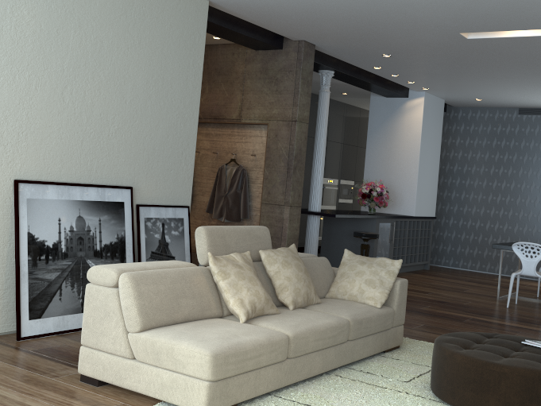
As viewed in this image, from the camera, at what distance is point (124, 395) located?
13.4 ft

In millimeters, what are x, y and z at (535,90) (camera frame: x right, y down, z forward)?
(3978, -1678, 10422)

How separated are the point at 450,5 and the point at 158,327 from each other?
3.94 meters

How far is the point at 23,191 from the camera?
5.22m

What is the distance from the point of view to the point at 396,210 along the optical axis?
11718mm

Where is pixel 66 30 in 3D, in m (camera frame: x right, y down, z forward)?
(-1.58, -1.34, 5.43)

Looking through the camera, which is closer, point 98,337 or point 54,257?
point 98,337

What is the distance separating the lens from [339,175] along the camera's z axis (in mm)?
14016

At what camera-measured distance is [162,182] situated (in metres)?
6.48

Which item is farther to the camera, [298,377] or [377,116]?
[377,116]

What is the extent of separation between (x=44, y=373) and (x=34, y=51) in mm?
2344

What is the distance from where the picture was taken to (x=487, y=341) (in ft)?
15.4

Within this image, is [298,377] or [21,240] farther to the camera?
[21,240]

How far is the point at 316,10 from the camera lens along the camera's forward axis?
6.82 metres

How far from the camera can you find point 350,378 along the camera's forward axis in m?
4.77

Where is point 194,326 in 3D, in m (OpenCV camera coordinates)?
(-0.45, 0.72, 4.21)

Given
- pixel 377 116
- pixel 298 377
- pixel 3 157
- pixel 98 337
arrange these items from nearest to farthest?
pixel 98 337 < pixel 298 377 < pixel 3 157 < pixel 377 116

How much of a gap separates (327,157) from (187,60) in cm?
721

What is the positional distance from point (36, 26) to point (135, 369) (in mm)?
2723

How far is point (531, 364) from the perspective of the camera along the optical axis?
161 inches

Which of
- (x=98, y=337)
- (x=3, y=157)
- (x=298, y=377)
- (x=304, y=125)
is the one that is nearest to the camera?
(x=98, y=337)

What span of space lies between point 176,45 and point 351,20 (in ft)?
6.04

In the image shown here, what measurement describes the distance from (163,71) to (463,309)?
4468 mm
